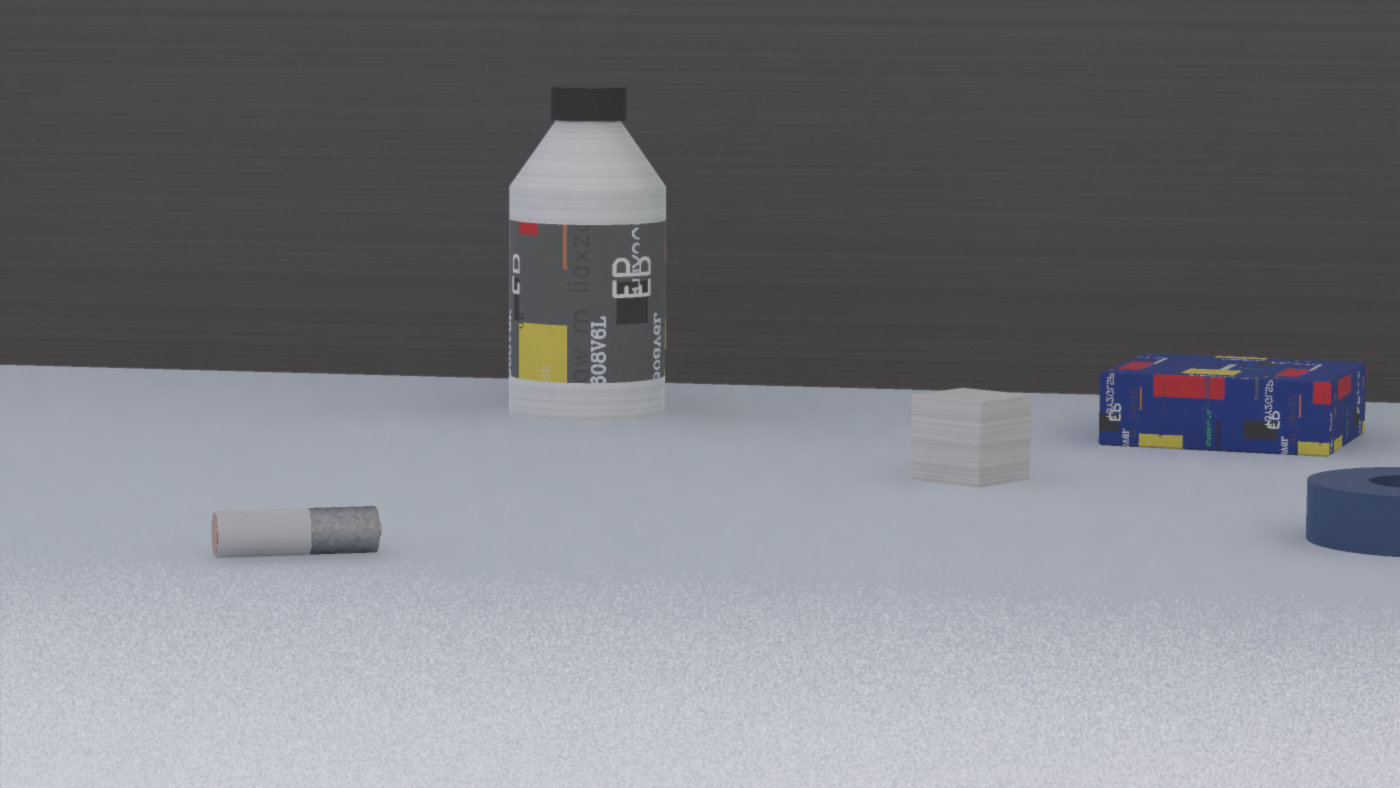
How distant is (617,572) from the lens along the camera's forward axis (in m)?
1.198

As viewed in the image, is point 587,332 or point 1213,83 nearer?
point 587,332

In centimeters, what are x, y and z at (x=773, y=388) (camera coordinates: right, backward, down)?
(3.1, -167.7, -0.2)

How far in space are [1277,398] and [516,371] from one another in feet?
0.990

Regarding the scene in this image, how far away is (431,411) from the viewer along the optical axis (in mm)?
1588

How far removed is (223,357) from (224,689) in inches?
34.31

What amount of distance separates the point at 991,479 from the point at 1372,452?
178 millimetres

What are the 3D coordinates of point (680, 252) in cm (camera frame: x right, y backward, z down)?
(-0.9, -183.0, -6.5)

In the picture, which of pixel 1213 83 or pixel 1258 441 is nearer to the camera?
pixel 1258 441

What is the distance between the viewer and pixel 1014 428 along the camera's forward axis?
1.398 meters

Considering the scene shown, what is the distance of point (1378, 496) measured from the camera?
1.241 meters

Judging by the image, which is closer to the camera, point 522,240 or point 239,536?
point 239,536

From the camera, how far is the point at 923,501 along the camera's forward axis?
135.1 cm

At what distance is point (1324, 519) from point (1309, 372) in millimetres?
252

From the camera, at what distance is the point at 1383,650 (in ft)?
3.541

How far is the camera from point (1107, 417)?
1.499 meters

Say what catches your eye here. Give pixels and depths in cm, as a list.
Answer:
- bottle (587, 268): 155.3 cm
- box (1233, 404): 148.3 cm

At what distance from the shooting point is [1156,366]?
1519 millimetres
